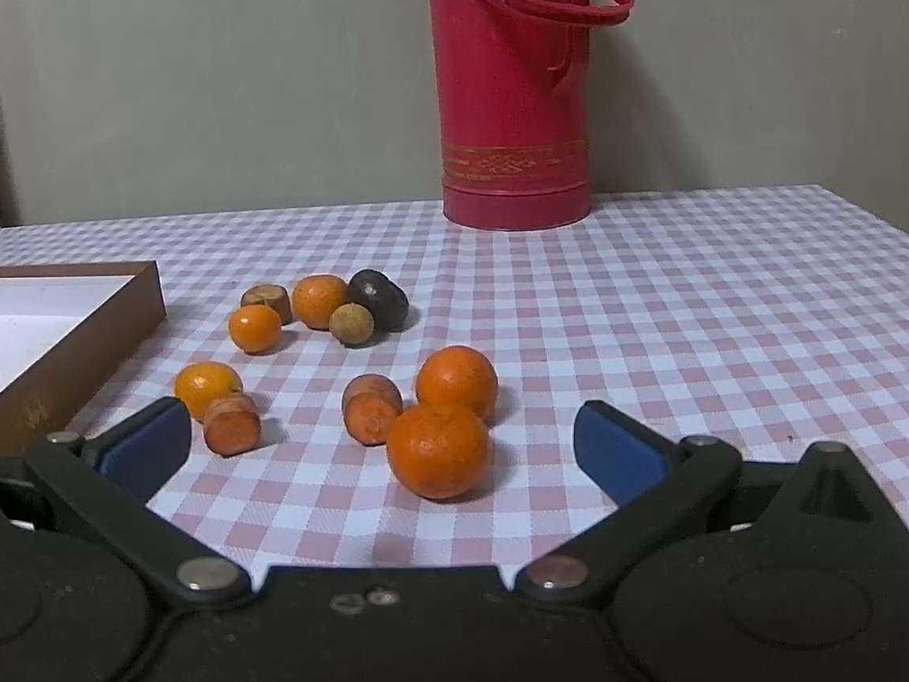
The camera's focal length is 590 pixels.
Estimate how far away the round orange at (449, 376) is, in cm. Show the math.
True size ≈ 3.6 cm
Edges: (420, 368), (498, 390)
Apparent size = √((498 − 420)² + (390 − 368)²) = 81 px
Distance from the camera = focal length × true size / apparent size = 590 × 3.6 / 81 = 26.2 cm
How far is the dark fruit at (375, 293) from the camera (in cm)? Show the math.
True size ≈ 4.4 cm
Edges: (355, 273), (404, 323)
Apparent size = √((404 − 355)² + (323 − 273)²) = 70 px
Distance from the camera = focal length × true size / apparent size = 590 × 4.4 / 70 = 37.1 cm
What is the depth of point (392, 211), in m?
0.631
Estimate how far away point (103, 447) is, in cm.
9.3
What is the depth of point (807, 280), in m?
0.361
